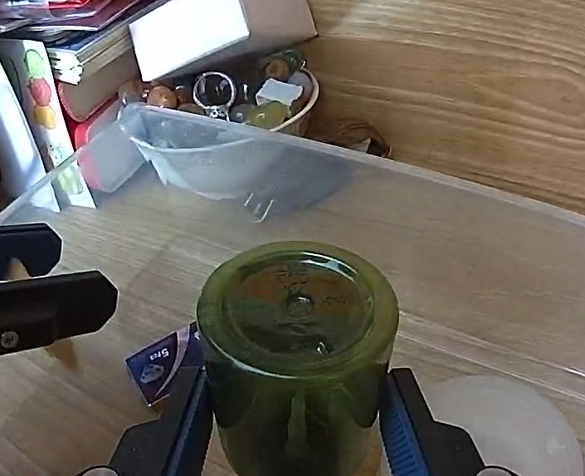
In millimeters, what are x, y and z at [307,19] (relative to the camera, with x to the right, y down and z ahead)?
(8, -122, 269)

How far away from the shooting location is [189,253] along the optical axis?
0.844 ft

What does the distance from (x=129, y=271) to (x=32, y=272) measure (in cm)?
9.0

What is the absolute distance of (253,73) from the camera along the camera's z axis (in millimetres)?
258

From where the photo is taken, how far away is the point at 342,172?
0.617ft

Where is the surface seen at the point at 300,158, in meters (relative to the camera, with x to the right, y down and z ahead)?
(0.003, -0.030, 0.194)

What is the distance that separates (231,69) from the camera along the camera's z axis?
254mm

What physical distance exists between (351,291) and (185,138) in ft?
0.47

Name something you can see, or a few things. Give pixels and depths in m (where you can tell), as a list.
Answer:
- dark green bottle (296,363): 0.094 m
- white round lid (491,438): 0.139 m
- clear plastic bin (466,197)

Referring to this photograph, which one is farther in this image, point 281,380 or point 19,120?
point 19,120

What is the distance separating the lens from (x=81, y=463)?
176 mm

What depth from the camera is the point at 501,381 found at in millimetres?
152

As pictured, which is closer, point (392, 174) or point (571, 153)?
point (392, 174)

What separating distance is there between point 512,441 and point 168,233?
0.20m

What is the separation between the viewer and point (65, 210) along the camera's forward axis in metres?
0.29

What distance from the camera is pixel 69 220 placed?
11.32 inches

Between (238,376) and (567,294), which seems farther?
(567,294)

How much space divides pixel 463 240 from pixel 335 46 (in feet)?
0.52
